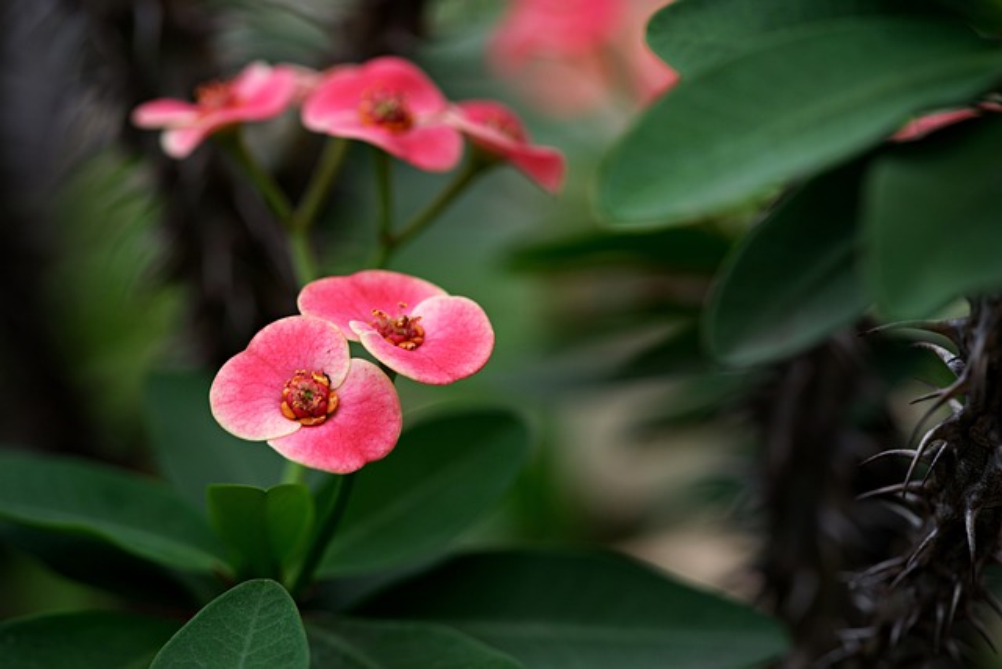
[request] Which object, the point at (922, 234) or the point at (72, 566), has more distance to the camera? Return JSON.
[reply] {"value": "point at (72, 566)"}
[request] Depth of the green stem at (323, 530) from the viewer in inches? Return JSON.
[reply] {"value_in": 11.3}
[request] Find the distance between the thorn at (926, 326) and the pink flower at (404, 323). (in inches) Return JSON.
[reply] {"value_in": 3.2}
[request] From where this photo was taken, how far away is the pink flower at (404, 323) in inches? Return JSON.
[reply] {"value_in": 10.7}
[request] Find the real distance, not the image one, between the point at (72, 566) and the green stem at (323, 530). (in inches) Return JSON.
[reply] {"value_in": 2.2}
[request] What depth does the camera see the thorn at (926, 326) at in inches? Return JSON.
[reply] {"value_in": 10.4}
